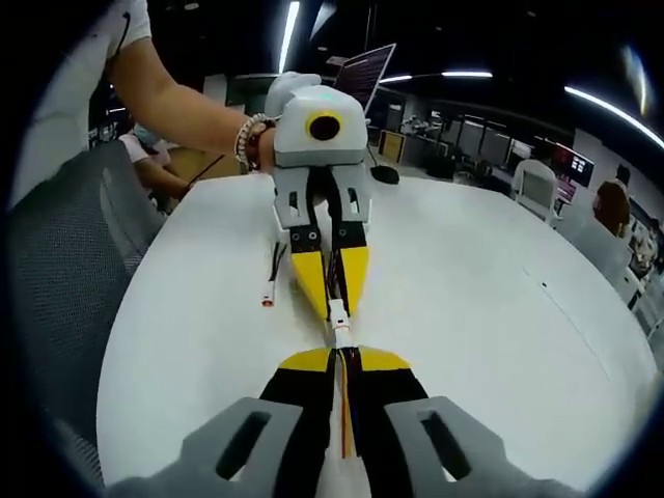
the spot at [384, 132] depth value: 177 inches
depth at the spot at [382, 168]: 22 inches
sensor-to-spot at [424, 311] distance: 8 inches
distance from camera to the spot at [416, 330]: 7 inches
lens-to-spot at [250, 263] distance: 9 inches
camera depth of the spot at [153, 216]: 10 inches
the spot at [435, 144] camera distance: 172 inches
